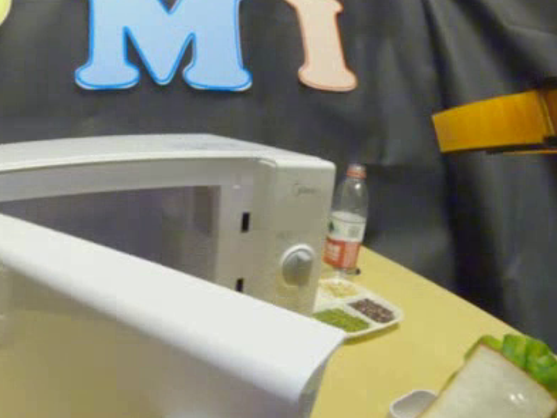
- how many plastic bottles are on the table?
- there's one bottle on the table.
- Find the depth of the spot at pixel 357,248. I need it in centimeters. Return JSON.
- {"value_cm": 79.6}
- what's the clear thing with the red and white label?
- a plastic bottle
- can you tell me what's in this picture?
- an open white microwave sits on a yellowish table with a bottle and a divided tray of small bits beside it, in front of a dark backdrop with big letters on it.
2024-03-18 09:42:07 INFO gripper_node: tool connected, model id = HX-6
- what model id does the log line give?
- the model id is HX-6.
- How far is the microwave door at 117,367 from me, looking through this camera? I need it in centimeters. Return JSON.
- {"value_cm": 12.4}
- Measure how far the spot at pixel 280,262 and the microwave door at 117,367 are from each other. I need it in centimeters. Return JSON.
- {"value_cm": 36.5}
